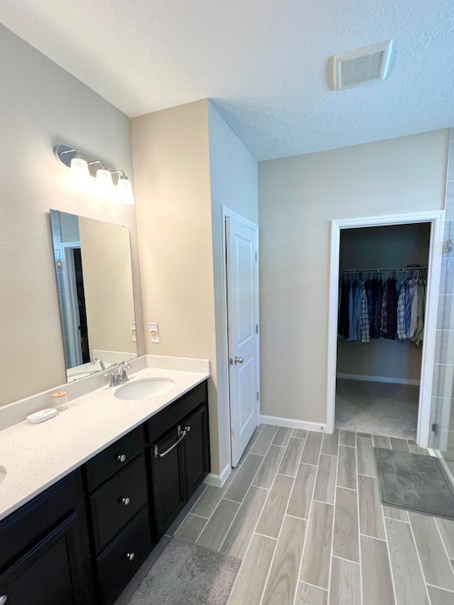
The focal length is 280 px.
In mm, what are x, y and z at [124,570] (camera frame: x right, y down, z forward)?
(-489, 1287, 1265)

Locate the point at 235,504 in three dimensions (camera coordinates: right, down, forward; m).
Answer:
(0.06, 1.44, 1.88)

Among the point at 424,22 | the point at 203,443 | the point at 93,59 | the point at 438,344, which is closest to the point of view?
the point at 424,22

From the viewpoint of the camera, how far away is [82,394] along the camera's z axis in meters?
1.72

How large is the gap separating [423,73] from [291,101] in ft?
2.48

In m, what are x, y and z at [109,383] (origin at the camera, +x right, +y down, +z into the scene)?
(-0.79, 0.55, 1.89)

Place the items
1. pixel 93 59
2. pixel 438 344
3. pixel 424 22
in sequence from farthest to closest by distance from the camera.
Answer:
pixel 438 344, pixel 93 59, pixel 424 22

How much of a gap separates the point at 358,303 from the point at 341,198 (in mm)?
1538

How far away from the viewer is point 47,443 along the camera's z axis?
47.1 inches

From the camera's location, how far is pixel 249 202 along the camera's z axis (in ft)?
8.73

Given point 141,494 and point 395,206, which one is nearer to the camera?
point 141,494

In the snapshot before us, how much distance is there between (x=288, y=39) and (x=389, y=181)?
4.91ft

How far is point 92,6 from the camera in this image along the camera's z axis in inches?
52.8

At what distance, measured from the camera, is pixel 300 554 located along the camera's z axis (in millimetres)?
1479

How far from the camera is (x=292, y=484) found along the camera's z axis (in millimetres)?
2037

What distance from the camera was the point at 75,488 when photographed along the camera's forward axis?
1.06 meters

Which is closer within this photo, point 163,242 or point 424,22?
point 424,22

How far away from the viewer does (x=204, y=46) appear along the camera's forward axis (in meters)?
1.54

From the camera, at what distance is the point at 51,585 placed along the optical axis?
37.2 inches

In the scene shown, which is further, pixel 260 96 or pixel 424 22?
pixel 260 96

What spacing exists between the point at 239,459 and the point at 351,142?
2942 millimetres

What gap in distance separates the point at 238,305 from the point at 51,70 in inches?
70.0

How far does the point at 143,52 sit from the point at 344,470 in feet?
10.1
